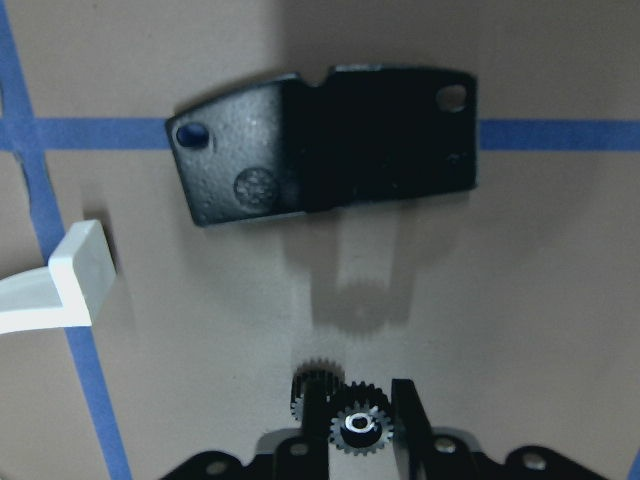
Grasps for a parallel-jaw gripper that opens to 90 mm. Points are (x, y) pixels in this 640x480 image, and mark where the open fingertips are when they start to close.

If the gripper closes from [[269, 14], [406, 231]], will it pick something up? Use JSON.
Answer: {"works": true}

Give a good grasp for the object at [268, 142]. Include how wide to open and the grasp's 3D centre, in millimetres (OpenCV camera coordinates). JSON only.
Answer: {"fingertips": [[307, 23], [337, 231]], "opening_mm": 64, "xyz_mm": [0, -32, 141]}

